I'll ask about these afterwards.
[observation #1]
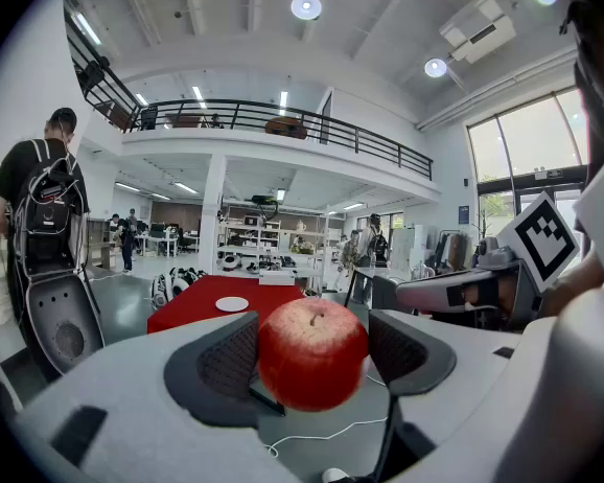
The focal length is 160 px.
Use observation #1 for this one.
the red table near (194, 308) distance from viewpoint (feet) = 2.1
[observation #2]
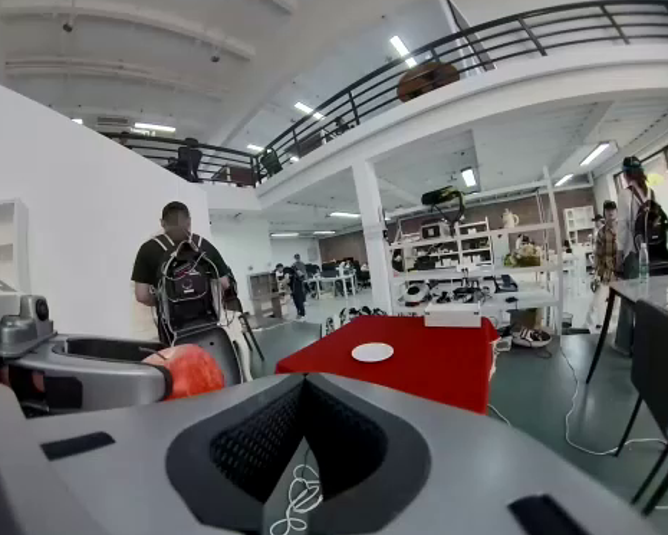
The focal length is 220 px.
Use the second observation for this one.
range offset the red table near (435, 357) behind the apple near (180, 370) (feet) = 1.8
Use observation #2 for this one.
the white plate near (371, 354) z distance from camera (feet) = 2.6
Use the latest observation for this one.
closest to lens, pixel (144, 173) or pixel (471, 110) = pixel (144, 173)
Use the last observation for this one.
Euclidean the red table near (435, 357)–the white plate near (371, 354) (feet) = 0.8
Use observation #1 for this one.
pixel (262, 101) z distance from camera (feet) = 13.7
